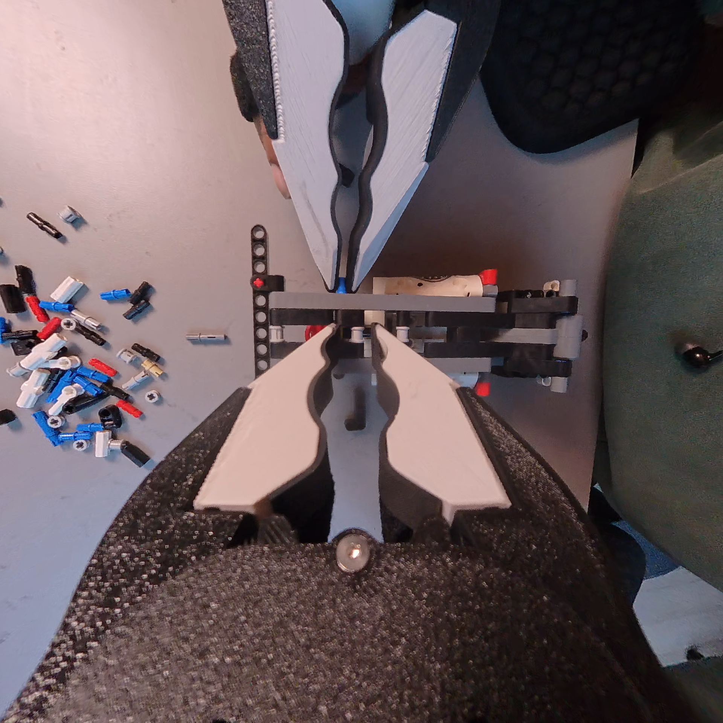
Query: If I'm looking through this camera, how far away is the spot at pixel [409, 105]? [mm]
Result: 113 mm
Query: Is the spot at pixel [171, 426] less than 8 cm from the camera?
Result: nope
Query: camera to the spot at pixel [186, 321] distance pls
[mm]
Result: 201 mm
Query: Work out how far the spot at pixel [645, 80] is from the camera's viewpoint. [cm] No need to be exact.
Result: 22 cm
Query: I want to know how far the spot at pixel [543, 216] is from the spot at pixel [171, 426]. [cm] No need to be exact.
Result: 32 cm
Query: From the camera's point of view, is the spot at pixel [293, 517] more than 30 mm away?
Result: yep
